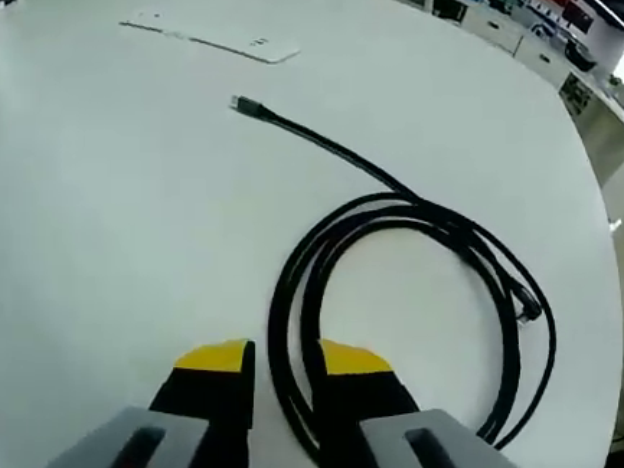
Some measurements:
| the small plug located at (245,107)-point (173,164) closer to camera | point (173,164) |
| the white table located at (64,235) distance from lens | 5 in |
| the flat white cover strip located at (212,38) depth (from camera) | 11 in |
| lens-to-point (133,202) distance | 6 in |
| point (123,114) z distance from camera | 8 in |
